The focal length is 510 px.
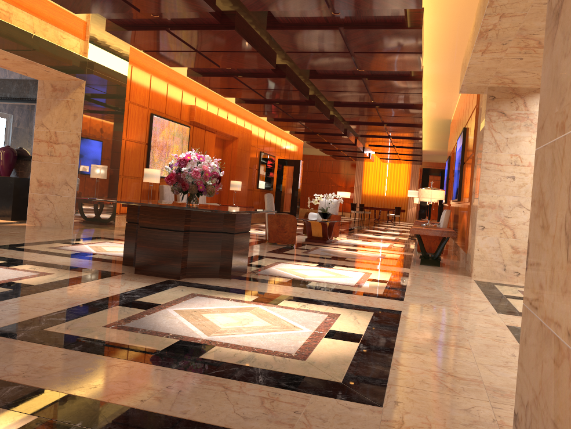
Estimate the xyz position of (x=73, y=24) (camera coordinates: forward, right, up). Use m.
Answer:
(8.99, -3.76, 3.37)

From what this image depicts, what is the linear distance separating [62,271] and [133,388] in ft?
10.3

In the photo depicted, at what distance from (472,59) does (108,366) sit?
17.4 feet

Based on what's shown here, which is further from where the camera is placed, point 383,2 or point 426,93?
point 426,93

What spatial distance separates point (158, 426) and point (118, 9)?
6.32 meters

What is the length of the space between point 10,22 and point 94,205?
3.60 meters

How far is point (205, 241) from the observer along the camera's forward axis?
5.44m

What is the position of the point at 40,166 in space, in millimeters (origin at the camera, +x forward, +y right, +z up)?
(9607, -4597, 895)

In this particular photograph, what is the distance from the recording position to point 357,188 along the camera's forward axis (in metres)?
32.1

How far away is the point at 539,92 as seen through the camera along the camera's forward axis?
7.11 m

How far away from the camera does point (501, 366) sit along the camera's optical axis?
10.6 feet

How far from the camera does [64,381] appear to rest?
240 centimetres

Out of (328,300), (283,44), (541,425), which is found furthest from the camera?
(283,44)

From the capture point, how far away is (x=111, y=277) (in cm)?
508

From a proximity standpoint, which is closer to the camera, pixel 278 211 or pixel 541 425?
pixel 541 425

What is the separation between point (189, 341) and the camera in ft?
10.4

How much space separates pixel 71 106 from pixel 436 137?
17629 mm

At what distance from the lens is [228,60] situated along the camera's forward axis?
9.14m

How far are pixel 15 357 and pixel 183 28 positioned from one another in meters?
6.06

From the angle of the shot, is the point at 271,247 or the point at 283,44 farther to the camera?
the point at 271,247

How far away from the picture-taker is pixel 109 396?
2.27m

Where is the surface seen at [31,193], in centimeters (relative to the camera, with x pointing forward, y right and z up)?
(967, -480, 41)

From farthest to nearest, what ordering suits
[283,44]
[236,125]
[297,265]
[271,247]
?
[236,125] → [271,247] → [283,44] → [297,265]
